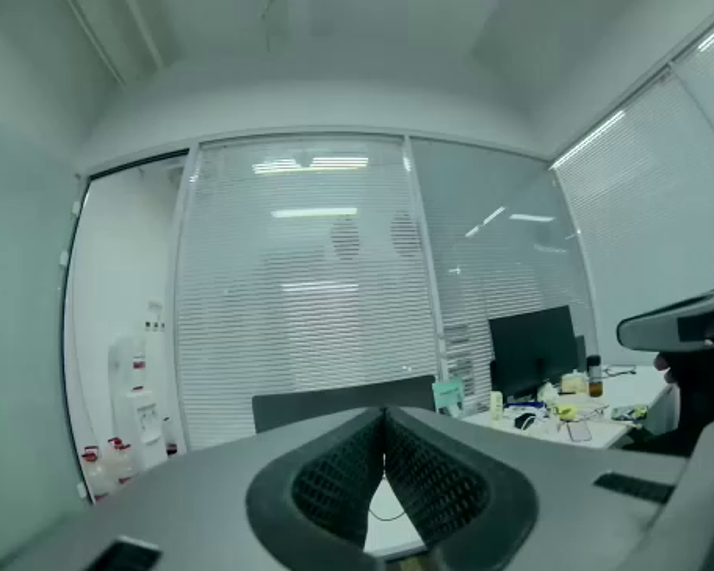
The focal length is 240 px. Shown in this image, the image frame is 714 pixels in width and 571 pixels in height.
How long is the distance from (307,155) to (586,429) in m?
1.852

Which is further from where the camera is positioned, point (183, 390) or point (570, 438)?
point (183, 390)

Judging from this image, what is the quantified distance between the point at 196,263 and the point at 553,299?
2161mm

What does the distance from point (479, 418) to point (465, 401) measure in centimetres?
13.8

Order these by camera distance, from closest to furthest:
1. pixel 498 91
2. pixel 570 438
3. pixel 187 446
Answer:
pixel 570 438 < pixel 187 446 < pixel 498 91

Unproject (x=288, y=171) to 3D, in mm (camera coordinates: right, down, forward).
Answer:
(-398, -654, 1282)

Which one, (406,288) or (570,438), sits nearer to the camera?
(570,438)

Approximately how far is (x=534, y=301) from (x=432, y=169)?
1065 mm

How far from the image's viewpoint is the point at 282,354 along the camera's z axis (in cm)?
108.3

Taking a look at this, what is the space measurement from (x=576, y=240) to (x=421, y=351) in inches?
62.33

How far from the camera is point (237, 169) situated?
1261mm

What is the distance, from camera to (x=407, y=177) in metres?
1.339

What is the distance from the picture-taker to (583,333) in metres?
1.245

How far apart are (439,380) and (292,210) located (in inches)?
46.46

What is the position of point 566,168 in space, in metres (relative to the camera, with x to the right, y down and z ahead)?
(1.690, -1.005, 1.406)

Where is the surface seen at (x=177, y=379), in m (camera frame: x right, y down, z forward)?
(-0.907, 0.456, 1.005)

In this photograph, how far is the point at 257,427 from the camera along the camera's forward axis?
94.9 centimetres

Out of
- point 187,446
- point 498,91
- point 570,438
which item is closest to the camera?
point 570,438

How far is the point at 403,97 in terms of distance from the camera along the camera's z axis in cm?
144.6

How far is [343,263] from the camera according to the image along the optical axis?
47.23 inches

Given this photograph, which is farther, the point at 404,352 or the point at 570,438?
the point at 404,352

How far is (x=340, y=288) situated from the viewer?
46.16 inches

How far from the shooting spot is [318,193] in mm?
1269
